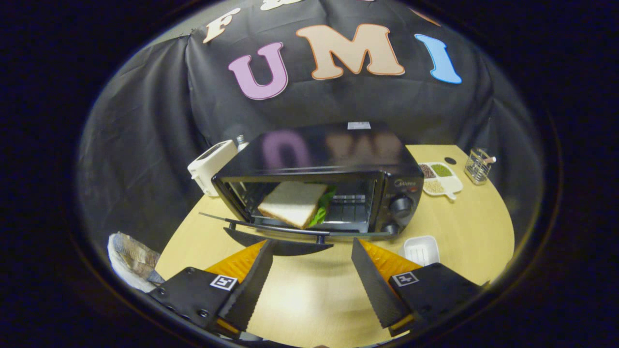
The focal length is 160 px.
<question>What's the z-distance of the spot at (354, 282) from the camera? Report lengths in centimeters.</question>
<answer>about 21.9 cm</answer>
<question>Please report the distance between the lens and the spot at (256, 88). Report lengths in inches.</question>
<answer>about 22.4 in</answer>
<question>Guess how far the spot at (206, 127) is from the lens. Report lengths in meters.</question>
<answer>about 0.722 m</answer>
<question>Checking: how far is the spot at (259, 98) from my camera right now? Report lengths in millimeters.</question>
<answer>about 606 mm</answer>
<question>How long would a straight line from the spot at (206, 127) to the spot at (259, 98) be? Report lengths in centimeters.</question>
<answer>about 40.3 cm</answer>
